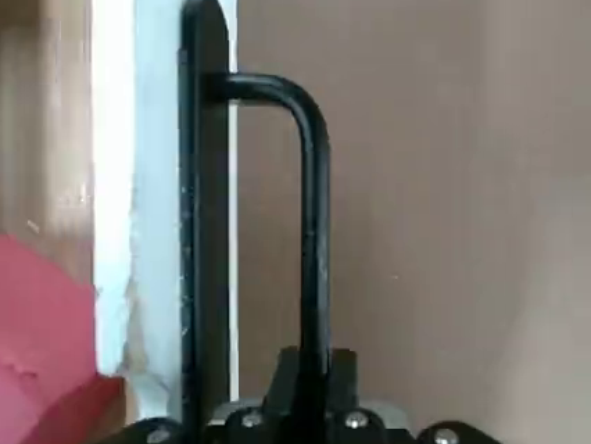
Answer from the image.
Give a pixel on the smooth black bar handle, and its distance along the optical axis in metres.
<314, 211>, 0.137 m
